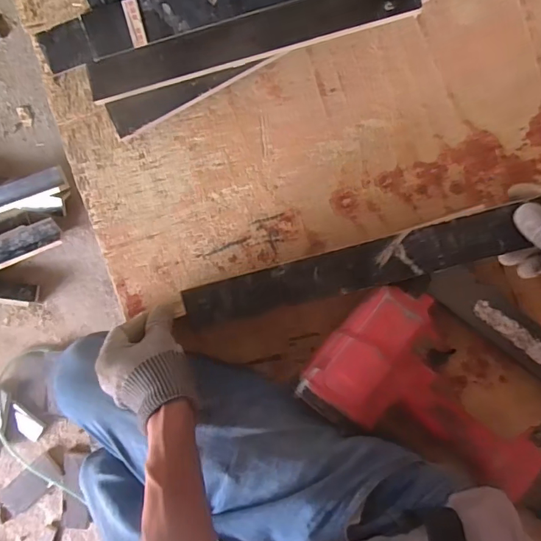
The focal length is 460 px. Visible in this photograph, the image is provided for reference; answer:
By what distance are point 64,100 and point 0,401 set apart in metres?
1.034

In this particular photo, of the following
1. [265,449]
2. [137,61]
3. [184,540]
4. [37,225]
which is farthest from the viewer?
[37,225]

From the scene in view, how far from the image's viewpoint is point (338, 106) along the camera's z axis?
538mm

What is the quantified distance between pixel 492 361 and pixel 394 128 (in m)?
0.286

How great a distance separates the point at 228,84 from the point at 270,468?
0.424 metres

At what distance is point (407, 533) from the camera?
0.417 m

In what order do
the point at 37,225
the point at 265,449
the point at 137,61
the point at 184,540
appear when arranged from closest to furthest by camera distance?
the point at 184,540, the point at 265,449, the point at 137,61, the point at 37,225

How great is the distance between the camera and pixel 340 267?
0.488 metres

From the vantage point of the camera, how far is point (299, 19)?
0.503m

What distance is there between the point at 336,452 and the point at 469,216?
0.264 meters

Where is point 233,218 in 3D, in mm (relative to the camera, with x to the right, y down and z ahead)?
(-45, -63, 559)

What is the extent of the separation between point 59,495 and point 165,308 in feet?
3.609

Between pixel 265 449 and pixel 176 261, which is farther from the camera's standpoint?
pixel 176 261

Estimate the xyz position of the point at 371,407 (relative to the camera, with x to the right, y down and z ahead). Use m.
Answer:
(0.103, 0.141, 0.491)

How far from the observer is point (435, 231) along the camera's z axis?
47.4cm

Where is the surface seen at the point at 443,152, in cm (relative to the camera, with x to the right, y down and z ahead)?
(19.3, -13.4, 52.8)

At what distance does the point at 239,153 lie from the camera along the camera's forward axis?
1.813 ft

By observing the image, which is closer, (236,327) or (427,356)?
(427,356)

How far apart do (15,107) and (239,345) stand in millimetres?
1156

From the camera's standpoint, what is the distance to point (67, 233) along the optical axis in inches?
49.94

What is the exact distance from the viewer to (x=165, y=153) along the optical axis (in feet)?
1.848

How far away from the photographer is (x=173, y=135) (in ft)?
1.842

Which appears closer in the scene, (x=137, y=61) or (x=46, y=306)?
(x=137, y=61)
